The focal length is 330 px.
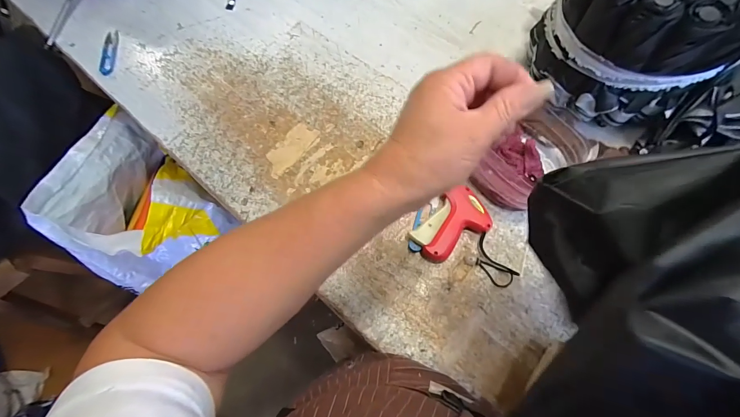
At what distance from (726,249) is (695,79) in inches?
19.26

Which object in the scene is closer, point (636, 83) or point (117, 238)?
point (636, 83)

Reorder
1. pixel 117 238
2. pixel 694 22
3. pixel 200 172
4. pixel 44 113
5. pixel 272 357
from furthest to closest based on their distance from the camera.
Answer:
pixel 272 357 → pixel 44 113 → pixel 117 238 → pixel 200 172 → pixel 694 22

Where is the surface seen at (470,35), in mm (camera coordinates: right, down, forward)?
(205, -351, 671)

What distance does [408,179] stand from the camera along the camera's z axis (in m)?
0.195

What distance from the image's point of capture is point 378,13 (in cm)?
70.2

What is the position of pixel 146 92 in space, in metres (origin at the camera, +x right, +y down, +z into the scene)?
(-0.428, -0.223, 0.632)

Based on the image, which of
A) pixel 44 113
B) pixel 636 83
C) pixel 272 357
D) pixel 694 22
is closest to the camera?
pixel 694 22

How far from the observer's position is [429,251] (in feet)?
1.579

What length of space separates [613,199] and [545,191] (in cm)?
4.3

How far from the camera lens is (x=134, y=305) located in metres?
0.215

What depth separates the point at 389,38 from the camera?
2.231 ft

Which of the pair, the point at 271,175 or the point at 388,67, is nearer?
the point at 271,175

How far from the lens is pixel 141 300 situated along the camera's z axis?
0.216 metres

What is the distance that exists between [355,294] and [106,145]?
0.654 metres

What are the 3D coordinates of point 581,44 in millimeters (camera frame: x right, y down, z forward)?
(296, -230, 462)

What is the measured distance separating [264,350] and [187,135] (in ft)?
2.690

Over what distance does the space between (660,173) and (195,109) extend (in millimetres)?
680

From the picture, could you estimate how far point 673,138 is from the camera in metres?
0.514

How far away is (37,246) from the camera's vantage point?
0.752 metres

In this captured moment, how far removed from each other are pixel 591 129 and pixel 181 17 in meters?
0.849

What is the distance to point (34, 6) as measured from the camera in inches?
29.71

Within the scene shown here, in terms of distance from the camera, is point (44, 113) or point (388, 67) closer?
point (388, 67)
